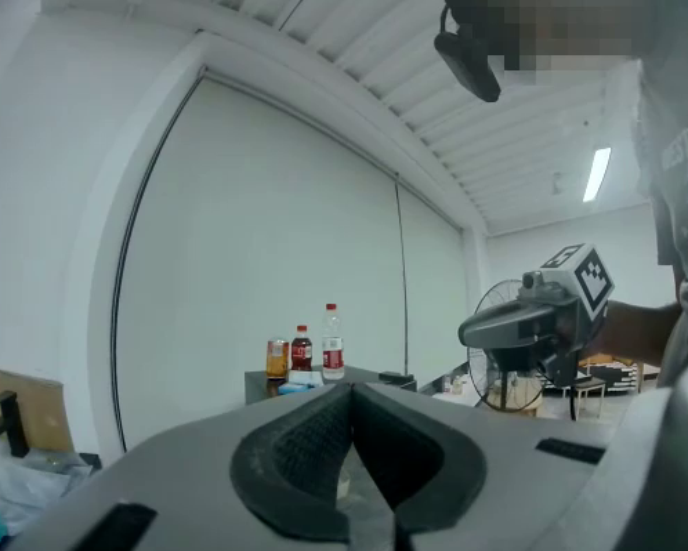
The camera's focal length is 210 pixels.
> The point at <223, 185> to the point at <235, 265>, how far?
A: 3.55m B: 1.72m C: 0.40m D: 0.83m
C
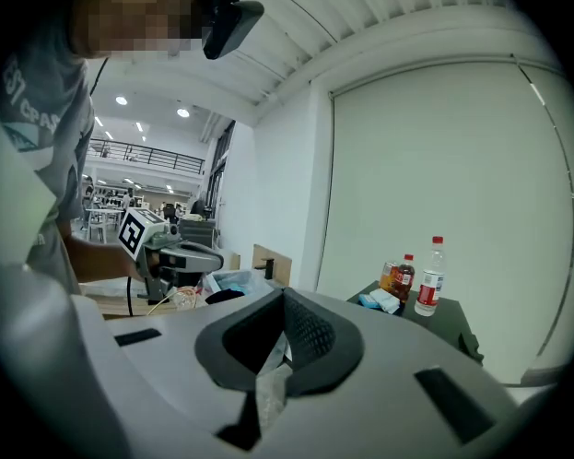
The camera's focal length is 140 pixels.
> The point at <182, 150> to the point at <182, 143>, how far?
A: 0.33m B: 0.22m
A
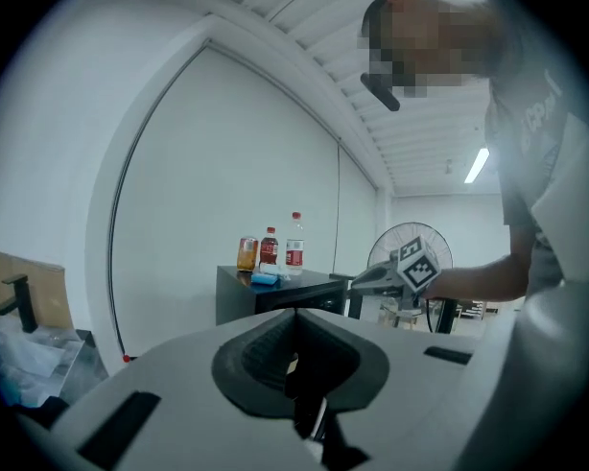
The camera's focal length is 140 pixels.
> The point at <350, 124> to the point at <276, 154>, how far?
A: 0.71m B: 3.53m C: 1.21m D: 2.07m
C
